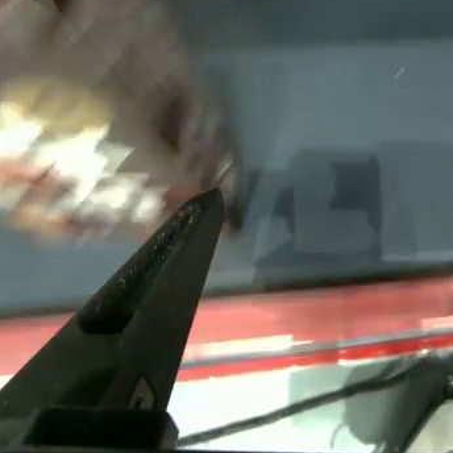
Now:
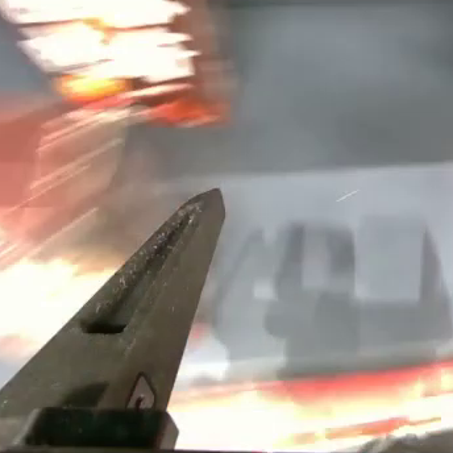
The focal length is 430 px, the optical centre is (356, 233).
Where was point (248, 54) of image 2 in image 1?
out of view
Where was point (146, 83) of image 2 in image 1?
out of view
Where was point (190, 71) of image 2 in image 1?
out of view
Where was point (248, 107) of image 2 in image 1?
out of view
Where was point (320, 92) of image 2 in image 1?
out of view
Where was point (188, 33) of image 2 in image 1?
out of view
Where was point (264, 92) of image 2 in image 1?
out of view
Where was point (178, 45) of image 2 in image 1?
out of view
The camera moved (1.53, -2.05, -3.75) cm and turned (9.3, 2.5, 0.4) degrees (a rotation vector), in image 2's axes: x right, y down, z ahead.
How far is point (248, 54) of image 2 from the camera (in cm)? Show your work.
In image 1: out of view, so can't triangulate
Estimated depth ≈ 33.4 cm
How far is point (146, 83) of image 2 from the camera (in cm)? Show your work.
In image 1: out of view, so can't triangulate
Estimated depth ≈ 28.1 cm
